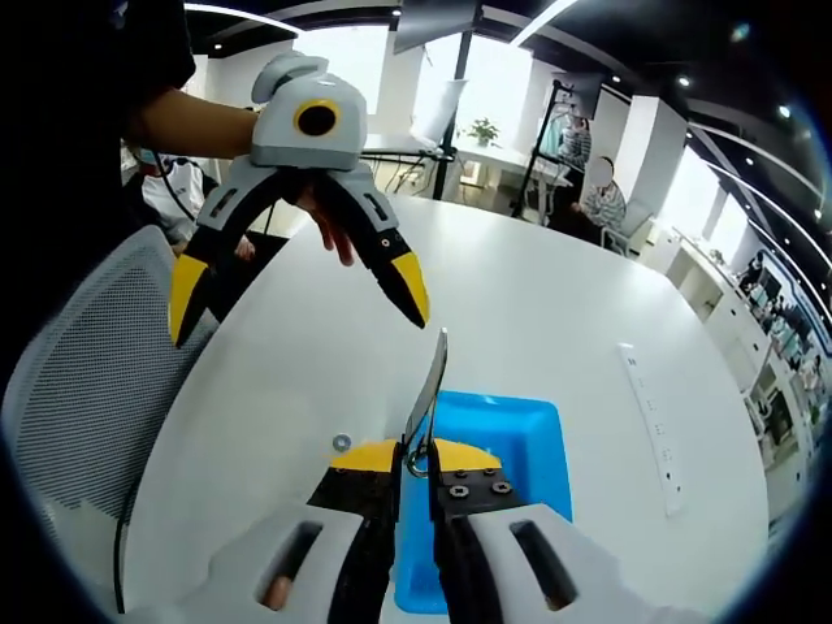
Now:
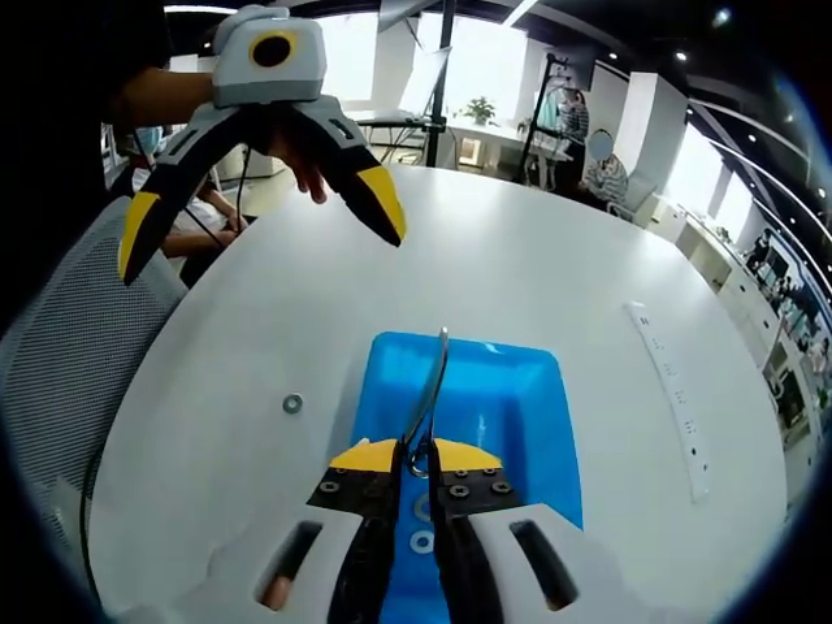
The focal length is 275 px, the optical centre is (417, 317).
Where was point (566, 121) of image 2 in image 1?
[568, 146]
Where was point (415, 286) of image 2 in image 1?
[435, 334]
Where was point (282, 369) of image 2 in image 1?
[325, 410]
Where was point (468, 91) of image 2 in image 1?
[472, 111]
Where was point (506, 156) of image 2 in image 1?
[507, 179]
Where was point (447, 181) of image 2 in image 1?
[453, 214]
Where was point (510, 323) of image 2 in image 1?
[516, 369]
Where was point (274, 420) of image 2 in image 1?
[323, 456]
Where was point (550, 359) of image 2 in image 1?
[551, 408]
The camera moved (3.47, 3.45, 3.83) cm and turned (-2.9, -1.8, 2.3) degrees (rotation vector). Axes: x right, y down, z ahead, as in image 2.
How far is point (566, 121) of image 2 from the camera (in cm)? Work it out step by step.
Match in image 1: (568, 146)
Lens distortion: too large to triangulate
Depth ~ 128.9 cm
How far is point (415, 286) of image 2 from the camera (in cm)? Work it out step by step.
Match in image 1: (435, 334)
Lens distortion: small
Without the rotation = (435, 334) rotated by (2.9, 1.8, -2.3) degrees = (444, 319)
Shift in y = 319 - 286 = 33 px
Pixels from centre = 319 - 317 = 2 px
Depth = (focal length * move down - pixels from centre * move ahead) / shift = (275 * 3.45 - 2 * 3.83) / 33 = (948.75 - 7.66) / 33 = 941.09 / 33 = 28.5 cm
